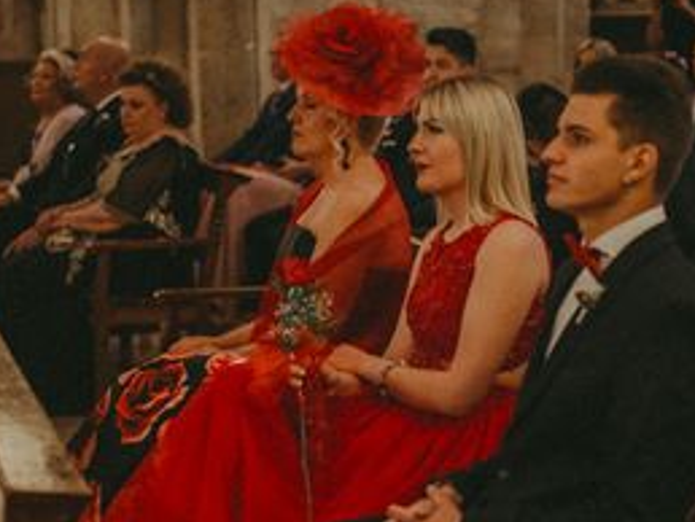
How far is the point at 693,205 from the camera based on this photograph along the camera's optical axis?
538cm

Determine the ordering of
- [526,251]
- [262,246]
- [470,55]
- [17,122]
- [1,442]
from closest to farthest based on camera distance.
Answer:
[1,442] → [526,251] → [262,246] → [470,55] → [17,122]

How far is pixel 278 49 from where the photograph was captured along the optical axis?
14.1ft

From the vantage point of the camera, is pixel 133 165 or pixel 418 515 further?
pixel 133 165

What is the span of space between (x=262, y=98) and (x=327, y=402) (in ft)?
23.1

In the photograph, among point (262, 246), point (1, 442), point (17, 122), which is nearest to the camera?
point (1, 442)

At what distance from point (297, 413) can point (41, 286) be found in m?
3.30

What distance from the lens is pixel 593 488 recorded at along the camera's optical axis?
2.79 metres

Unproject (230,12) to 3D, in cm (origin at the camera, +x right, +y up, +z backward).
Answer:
(-69, 147, -1125)

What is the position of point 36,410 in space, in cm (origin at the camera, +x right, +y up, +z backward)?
(-47, -23, -293)

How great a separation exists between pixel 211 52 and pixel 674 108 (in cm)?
855

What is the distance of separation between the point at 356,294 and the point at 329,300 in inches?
8.4

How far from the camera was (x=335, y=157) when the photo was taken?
14.1 feet

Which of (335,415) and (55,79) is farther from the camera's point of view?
(55,79)

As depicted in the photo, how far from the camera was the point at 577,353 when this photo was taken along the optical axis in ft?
9.19

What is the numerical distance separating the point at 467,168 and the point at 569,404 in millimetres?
893

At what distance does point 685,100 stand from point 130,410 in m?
1.61

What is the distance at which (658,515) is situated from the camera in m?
2.68

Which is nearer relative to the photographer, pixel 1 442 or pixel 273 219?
pixel 1 442

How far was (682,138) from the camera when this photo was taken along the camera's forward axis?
2.90 metres

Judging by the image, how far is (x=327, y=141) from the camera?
4306mm

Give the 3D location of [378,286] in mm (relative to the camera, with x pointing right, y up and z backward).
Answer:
(67, -55, -4107)

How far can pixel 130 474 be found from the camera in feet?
13.1
